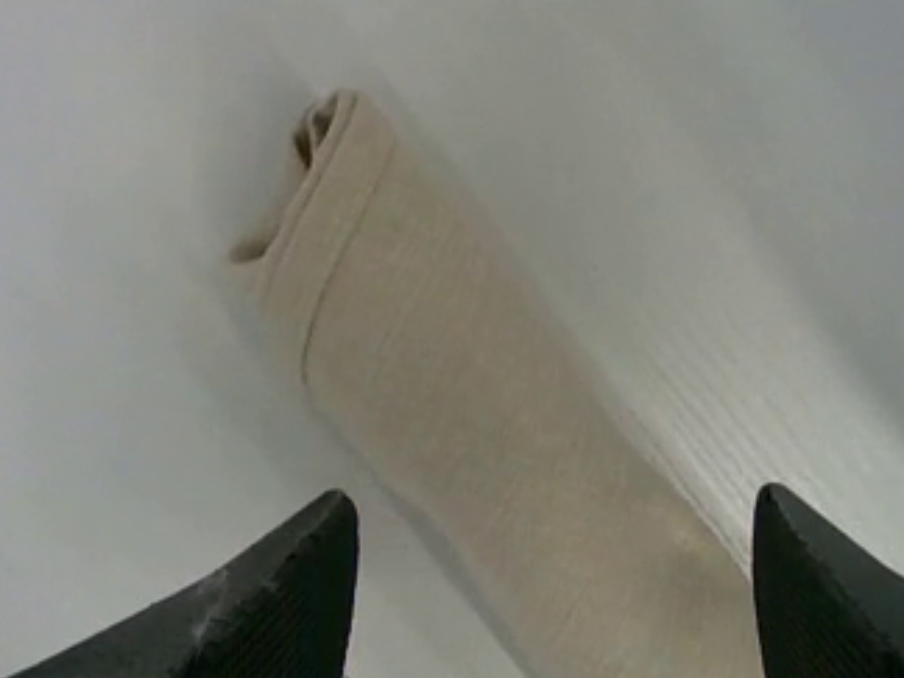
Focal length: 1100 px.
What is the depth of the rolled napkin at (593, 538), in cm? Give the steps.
Actual size ≈ 5.4 cm
Endpoints: (488, 623), (667, 480)
Apparent size = sqrt((667 - 488)^2 + (623 - 480)^2) = 229 px
Distance = focal length * actual size / apparent size = 1100 * 5.4 / 229 = 25.9 cm
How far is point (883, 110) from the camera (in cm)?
27.3
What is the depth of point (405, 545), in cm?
25.2
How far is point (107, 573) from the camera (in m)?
0.241
